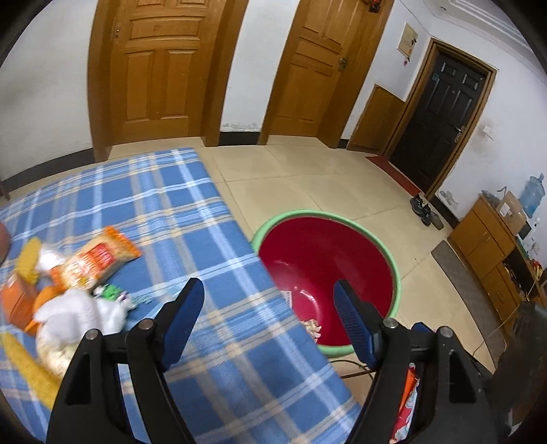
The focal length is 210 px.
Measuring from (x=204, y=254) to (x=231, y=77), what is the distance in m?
1.415

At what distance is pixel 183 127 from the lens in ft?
4.795

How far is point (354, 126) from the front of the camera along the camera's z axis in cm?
204.6

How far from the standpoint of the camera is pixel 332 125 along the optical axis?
2.023 metres

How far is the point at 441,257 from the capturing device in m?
1.314

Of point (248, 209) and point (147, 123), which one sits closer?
point (248, 209)

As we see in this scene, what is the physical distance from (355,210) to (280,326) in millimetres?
1365

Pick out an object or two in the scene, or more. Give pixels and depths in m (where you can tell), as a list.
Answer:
- cabinet (489, 243)
- orange snack packet (99, 260): 0.154 m
- small green-white toy (111, 295): 0.147 m
- blue plaid table (191, 219): 0.256 m

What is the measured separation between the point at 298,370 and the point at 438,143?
288.5cm

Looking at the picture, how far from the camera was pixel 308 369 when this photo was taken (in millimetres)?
166

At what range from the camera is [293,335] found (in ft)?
0.618

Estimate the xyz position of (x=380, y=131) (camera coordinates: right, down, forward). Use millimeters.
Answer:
(1394, -1217, 2229)

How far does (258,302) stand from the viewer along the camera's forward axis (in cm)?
20.5

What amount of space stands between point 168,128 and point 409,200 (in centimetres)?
235.1

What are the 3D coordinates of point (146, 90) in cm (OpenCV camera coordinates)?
(-91.1, -99.4, 109.1)

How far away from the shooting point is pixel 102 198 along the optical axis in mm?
237

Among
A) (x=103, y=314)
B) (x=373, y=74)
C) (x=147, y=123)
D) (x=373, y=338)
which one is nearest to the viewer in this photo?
(x=373, y=338)

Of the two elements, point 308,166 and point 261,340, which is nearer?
point 261,340
